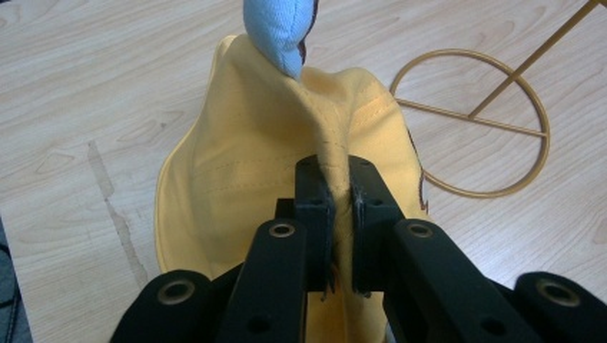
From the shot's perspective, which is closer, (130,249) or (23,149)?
(130,249)

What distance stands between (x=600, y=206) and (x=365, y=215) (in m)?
0.325

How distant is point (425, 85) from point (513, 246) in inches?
6.65

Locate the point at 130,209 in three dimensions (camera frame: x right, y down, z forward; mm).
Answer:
(-143, 31, 256)

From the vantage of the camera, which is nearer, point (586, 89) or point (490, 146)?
point (490, 146)

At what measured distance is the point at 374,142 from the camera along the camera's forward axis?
0.147 m

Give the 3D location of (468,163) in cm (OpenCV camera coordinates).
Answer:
(15.3, -0.8, 28.7)

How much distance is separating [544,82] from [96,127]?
44.3 centimetres

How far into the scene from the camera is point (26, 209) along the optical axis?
0.822ft

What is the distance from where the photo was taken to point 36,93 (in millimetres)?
284

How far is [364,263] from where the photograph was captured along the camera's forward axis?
0.082m

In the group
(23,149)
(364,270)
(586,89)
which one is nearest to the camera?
(364,270)

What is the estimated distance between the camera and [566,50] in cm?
33.7

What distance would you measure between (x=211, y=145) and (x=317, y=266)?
0.095 meters

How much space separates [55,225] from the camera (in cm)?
24.8

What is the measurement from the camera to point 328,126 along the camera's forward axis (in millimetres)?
96

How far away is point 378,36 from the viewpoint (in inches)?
12.94
